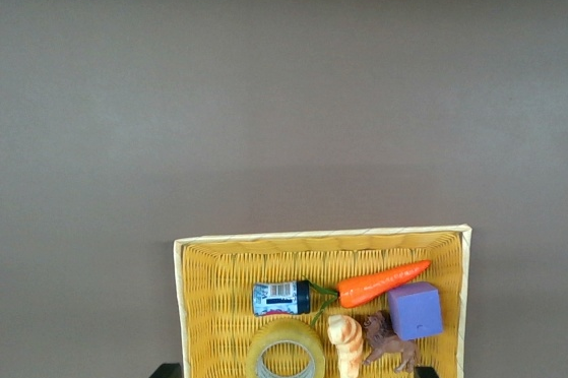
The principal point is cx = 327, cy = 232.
Taking the camera as the origin, where is the toy carrot? Express it as x, y, z in millimetres along x right, y down, z forward. Answer: (40, 83, 553)
